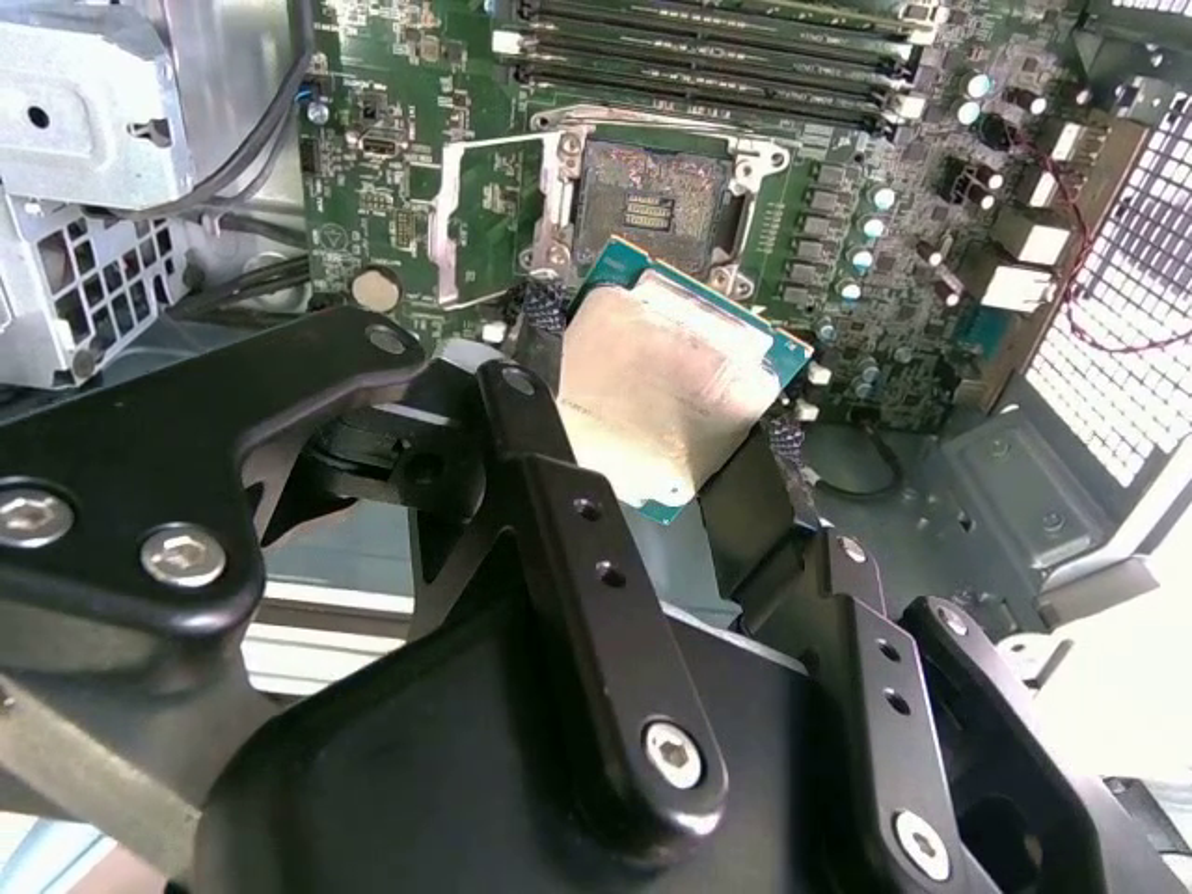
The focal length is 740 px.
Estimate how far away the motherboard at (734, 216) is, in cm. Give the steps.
Physical span ~ 30.2 cm
Edges: (308, 216), (1058, 216)
Span in pixels = 1058 - 308 = 750 px
Distance = focal length * physical span / span in pixels = 740 * 30.2 / 750 = 29.8 cm
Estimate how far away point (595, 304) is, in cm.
13.4
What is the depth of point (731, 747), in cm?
7.4
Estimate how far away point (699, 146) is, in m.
0.29
